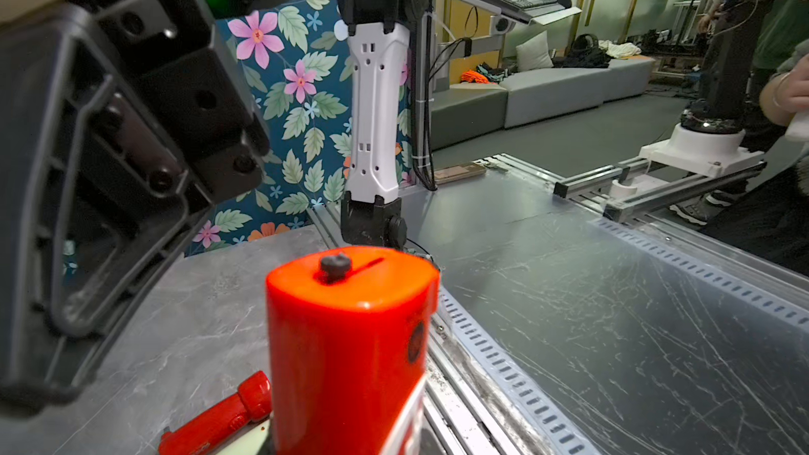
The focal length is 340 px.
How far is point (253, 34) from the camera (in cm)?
60.2
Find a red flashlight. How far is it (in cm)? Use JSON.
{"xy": [352, 299], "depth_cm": 6.0}
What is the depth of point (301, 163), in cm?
73.5
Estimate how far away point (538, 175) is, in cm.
79.4
